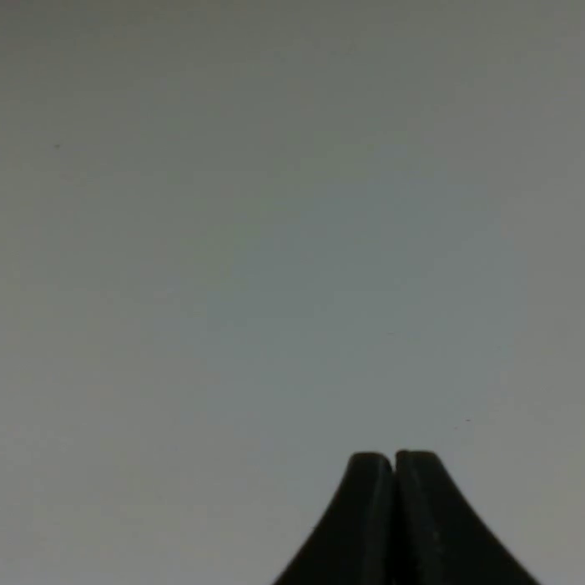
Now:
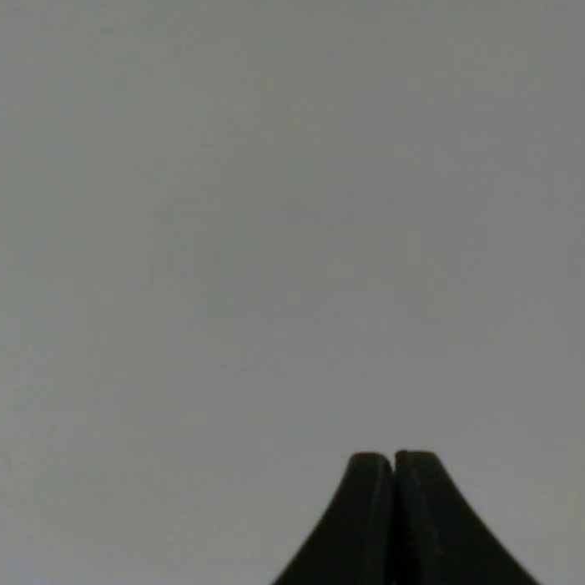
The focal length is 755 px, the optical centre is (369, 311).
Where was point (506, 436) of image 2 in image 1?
out of view
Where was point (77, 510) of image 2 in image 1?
out of view
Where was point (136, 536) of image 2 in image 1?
out of view
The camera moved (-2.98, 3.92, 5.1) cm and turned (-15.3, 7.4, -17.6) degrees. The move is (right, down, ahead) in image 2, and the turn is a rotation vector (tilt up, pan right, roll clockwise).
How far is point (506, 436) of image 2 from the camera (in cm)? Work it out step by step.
Same point in image 1: out of view, so can't triangulate
Estimated depth ≈ 78.3 cm
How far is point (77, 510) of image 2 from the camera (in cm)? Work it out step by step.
Same point in image 1: out of view, so can't triangulate
Estimated depth ≈ 82.6 cm
